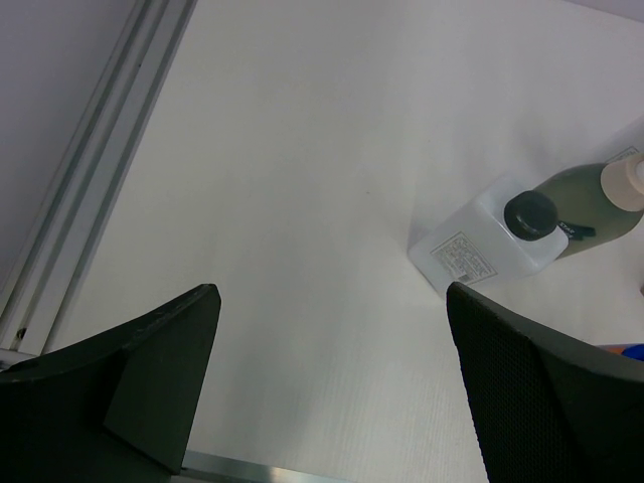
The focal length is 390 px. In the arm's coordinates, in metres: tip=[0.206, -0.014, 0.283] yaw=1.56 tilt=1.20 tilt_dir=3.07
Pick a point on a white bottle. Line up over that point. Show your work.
White bottle: at (504, 236)
Spot straight below the gripper: (294, 343)
Error right in the picture ≈ 0.145 m
Error up in the picture ≈ 0.068 m
Picture right, in the arm's axes = (cos(yaw), sin(yaw)) = (cos(1.56), sin(1.56)) = (0.011, 1.000)
Picture up, in the arm's axes = (-sin(yaw), cos(yaw)) = (-1.000, 0.011)
Move = error right × picture right + error up × picture up = 0.145 × (0.011, 1.000) + 0.068 × (-1.000, 0.011) = (-0.066, 0.146) m
Goal = tip + move = (0.206, -0.014) + (-0.066, 0.146) = (0.140, 0.132) m
Distance to move = √((-0.066)² + 0.146²) = 0.160 m
Lined up to begin with (within 0.02 m)? 0.160 ≥ 0.02, so no
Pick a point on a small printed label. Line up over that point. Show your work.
Small printed label: at (459, 257)
Spot straight below the gripper: (294, 343)
Error right in the picture ≈ 0.141 m
Error up in the picture ≈ 0.071 m
Picture right, in the arm's axes = (cos(yaw), sin(yaw)) = (cos(1.56), sin(1.56)) = (0.011, 1.000)
Picture up, in the arm's axes = (-sin(yaw), cos(yaw)) = (-1.000, 0.011)
Move = error right × picture right + error up × picture up = 0.141 × (0.011, 1.000) + 0.071 × (-1.000, 0.011) = (-0.069, 0.142) m
Goal = tip + move = (0.206, -0.014) + (-0.069, 0.142) = (0.137, 0.128) m
Distance to move = √((-0.069)² + 0.142²) = 0.158 m
Lined up to begin with (within 0.02 m)? 0.158 ≥ 0.02, so no
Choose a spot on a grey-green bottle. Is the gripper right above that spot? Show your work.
Grey-green bottle: at (598, 198)
Spot straight below the gripper: (294, 343)
Error right in the picture ≈ 0.255 m
Error up in the picture ≈ 0.116 m
Picture right, in the arm's axes = (cos(yaw), sin(yaw)) = (cos(1.56), sin(1.56)) = (0.011, 1.000)
Picture up, in the arm's axes = (-sin(yaw), cos(yaw)) = (-1.000, 0.011)
Move = error right × picture right + error up × picture up = 0.255 × (0.011, 1.000) + 0.116 × (-1.000, 0.011) = (-0.113, 0.256) m
Goal = tip + move = (0.206, -0.014) + (-0.113, 0.256) = (0.093, 0.242) m
Distance to move = √((-0.113)² + 0.256²) = 0.280 m
Lined up (within 0.02 m)? 0.280 ≥ 0.02, so no
